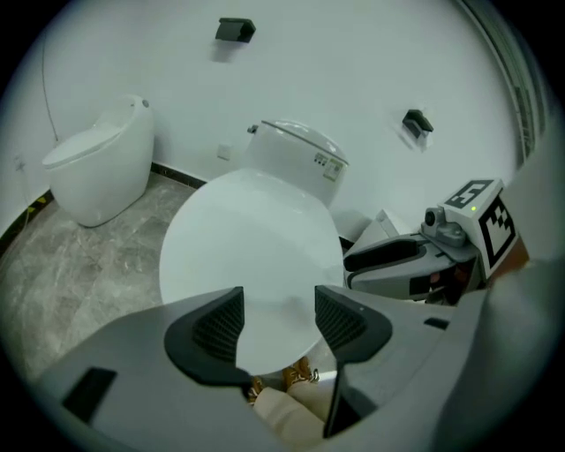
- I'd like the distance from the camera to pixel (348, 152). [millimetres] Reply in plain English.
- 694mm or so.
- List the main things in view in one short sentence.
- In view are two white toilets, black wall-mounted holders, a wall plate, a gripper, a device with square markers, and a person's feet.
- Identify the one closer to the camera: the tank @ (295, 158) or pixel (362, 166). Reply in plain English.
- The tank @ (295, 158), it seems.
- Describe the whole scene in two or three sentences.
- A wide-angle view shows a white toilet with its lid down in front of a pale wall, with a second, rounded white toilet off to the left on a grey tiled floor. Grey gripper jaws with black ridged fingertips reach in from the bottom, and another handheld device with black-and-white square markers is at the right. Someone's feet and light-coloured trousers can be seen near the bottom.
- Distance, pixel (365, 117) to the tank @ (295, 158), in millimetres? Reply in plain English.
- It's about 558mm.
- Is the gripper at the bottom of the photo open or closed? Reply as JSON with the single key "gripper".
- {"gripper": "open"}
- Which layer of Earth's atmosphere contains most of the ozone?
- The stratosphere
- I want to know how far pixel (224, 145) is from the camera. [millimetres] Reply in plain English.
- Maybe 735mm.
